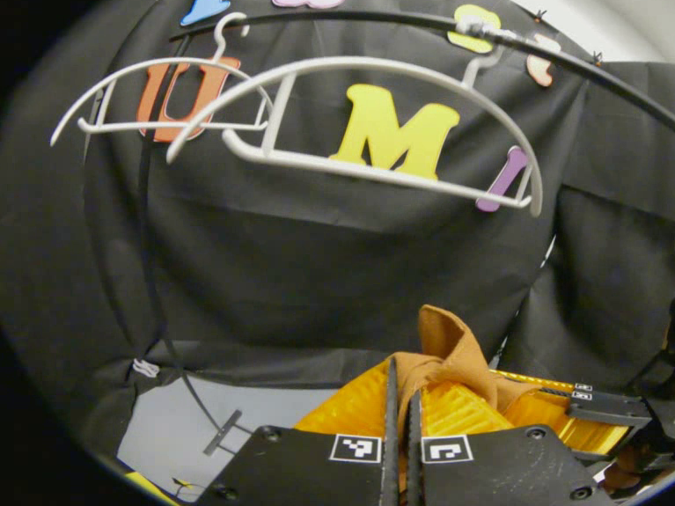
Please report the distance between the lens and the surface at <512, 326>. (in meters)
1.041 meters

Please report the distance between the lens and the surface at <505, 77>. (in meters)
0.596 meters

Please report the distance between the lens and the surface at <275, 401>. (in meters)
1.060 meters

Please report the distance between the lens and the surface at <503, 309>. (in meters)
1.003 meters

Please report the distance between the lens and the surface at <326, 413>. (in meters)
0.088 meters

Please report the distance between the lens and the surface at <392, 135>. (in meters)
0.668 meters

